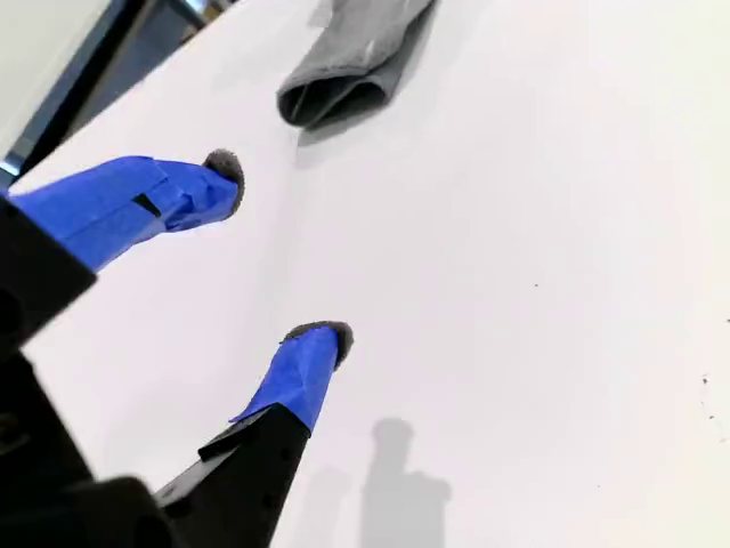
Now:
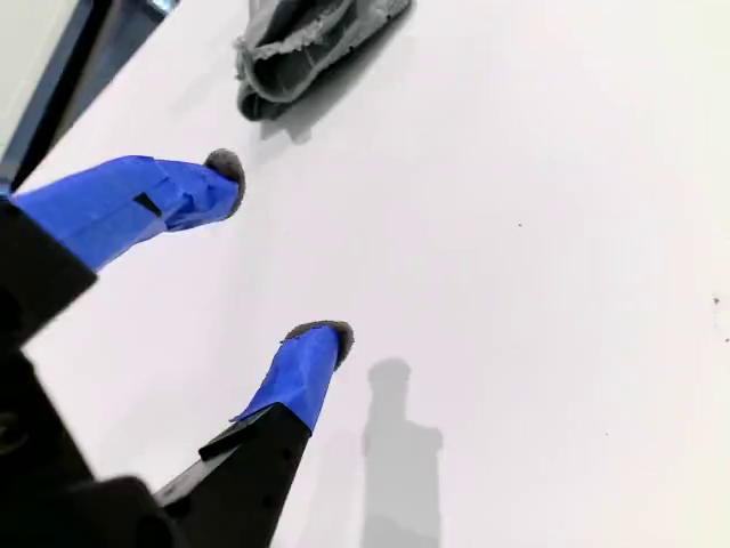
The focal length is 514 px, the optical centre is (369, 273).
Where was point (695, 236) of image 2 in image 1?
[687, 323]
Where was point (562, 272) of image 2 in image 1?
[569, 337]
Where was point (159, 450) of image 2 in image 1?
[167, 453]
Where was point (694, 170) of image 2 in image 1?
[691, 265]
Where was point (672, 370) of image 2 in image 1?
[657, 438]
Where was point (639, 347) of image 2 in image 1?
[630, 414]
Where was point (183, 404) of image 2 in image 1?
[195, 412]
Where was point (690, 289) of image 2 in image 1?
[679, 369]
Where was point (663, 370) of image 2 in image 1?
[649, 437]
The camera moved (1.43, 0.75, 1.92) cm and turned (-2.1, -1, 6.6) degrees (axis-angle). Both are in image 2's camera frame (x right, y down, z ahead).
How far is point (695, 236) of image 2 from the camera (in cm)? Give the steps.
In image 1: (687, 323)
Lens distortion: small
Without the rotation = (687, 323) rotated by (2.1, 1, -6.6) degrees = (702, 267)
Parallax in y = 267 - 236 = 31 px
Pixels from centre = 267 - 273 = -6 px
Depth = (focal length · move down - pixels from centre · move ahead) / parallax = (514 · 0.75 - (-6) · 1.92) / 31 = (385.5 - (-11.52)) / 31 = 397.02 / 31 = 12.8 cm
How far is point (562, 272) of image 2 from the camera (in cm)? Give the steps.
In image 1: (569, 337)
Lens distortion: small
Without the rotation = (569, 337) rotated by (2.1, 1, -6.6) degrees = (584, 294)
Parallax in x = 584 - 562 = 22 px
Pixels from centre = 584 - 369 = 215 px
Depth = (focal length · move right - pixels from centre · move ahead) / parallax = (514 · 1.43 - 215 · 1.92) / 22 = (735.02 - 412.8) / 22 = 322.22 / 22 = 14.6 cm
